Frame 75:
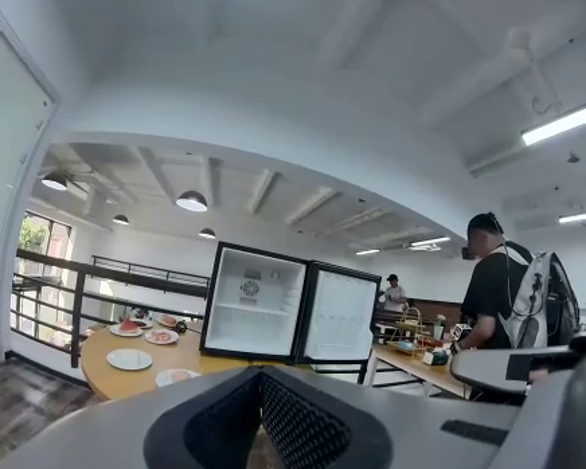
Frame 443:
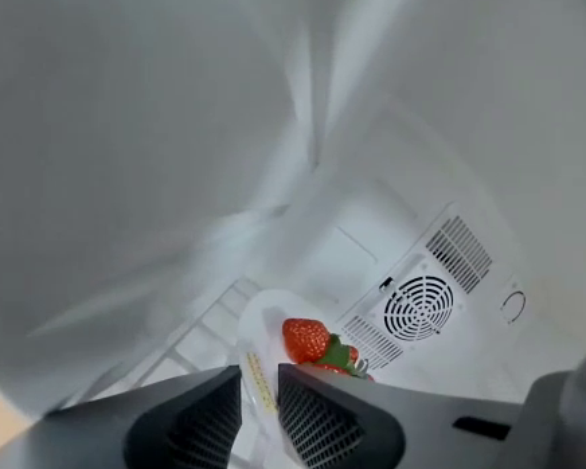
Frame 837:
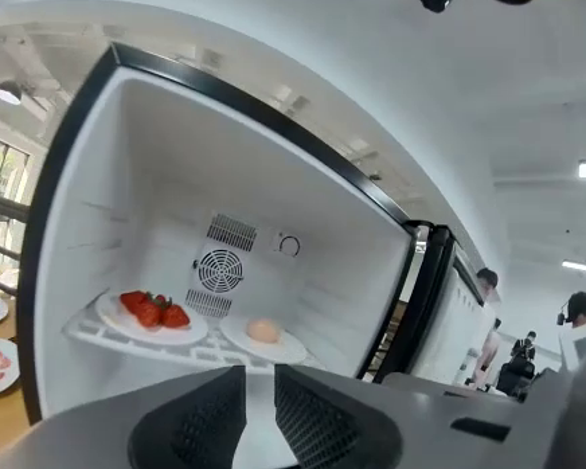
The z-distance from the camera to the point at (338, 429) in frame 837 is 0.05 metres.
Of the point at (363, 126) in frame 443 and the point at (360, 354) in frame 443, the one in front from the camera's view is the point at (363, 126) in frame 443.
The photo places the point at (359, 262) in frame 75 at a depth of 6.14 metres.
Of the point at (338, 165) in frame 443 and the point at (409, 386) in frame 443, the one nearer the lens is the point at (338, 165) in frame 443.
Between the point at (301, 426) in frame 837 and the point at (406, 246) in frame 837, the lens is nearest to the point at (301, 426) in frame 837.
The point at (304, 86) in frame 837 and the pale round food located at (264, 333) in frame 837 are 1.28 metres apart.
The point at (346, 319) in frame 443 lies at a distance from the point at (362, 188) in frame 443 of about 0.14 metres.
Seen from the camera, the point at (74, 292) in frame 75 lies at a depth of 0.97 metres.
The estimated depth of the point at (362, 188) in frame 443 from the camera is 0.19 metres.
